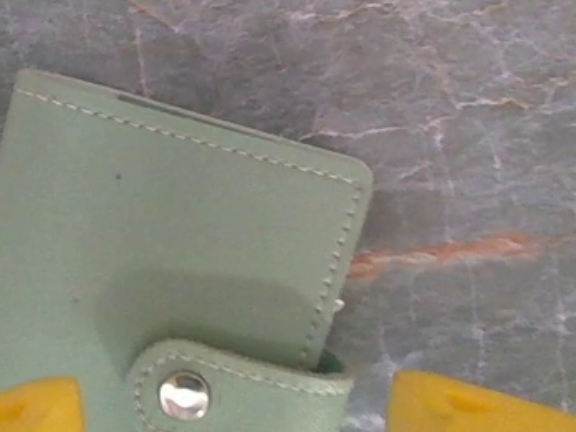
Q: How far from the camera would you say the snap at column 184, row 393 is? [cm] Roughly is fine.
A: 13
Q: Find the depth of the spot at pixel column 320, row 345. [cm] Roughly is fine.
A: 14
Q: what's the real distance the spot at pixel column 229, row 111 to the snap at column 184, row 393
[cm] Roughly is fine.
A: 6
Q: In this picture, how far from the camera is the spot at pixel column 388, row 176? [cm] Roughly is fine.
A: 15
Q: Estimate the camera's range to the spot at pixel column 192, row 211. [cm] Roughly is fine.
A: 13
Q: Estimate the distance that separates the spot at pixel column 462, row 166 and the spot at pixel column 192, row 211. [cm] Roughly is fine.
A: 6
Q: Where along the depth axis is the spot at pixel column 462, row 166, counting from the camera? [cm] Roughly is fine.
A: 15
